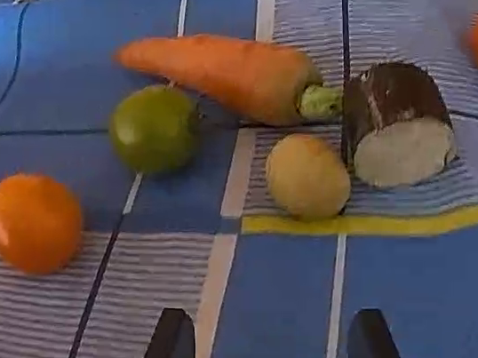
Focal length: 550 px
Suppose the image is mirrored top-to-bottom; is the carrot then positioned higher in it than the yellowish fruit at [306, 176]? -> no
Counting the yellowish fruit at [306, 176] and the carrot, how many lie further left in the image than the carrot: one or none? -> none
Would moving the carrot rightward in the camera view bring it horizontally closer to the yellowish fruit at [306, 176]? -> yes
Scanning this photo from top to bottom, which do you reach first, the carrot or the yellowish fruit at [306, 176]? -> the carrot
